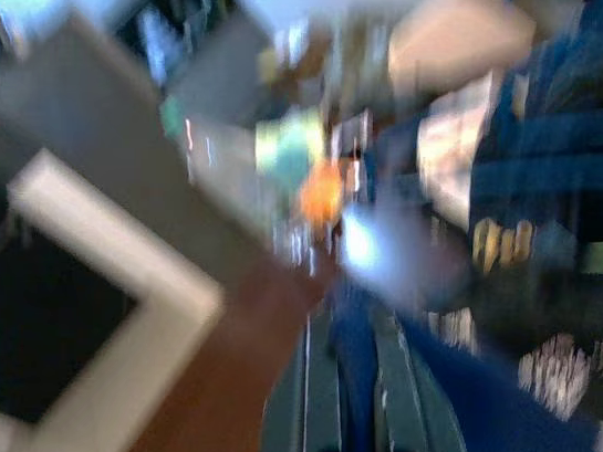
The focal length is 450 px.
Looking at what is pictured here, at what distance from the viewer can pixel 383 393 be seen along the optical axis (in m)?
0.075

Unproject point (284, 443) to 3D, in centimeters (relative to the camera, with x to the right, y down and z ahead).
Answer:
(-0.3, 3.3, 6.8)

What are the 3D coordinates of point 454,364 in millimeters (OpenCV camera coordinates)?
(36, 32, 105)

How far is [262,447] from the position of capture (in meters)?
0.069

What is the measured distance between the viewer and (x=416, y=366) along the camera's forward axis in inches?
3.22

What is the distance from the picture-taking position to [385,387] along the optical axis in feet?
0.250

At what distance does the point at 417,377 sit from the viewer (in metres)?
0.079

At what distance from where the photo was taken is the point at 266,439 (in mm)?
70

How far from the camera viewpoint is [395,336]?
0.295 ft

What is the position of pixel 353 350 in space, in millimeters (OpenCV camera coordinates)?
(10, 24, 86)

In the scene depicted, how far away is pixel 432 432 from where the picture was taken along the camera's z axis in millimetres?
69

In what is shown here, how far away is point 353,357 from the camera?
3.33 inches
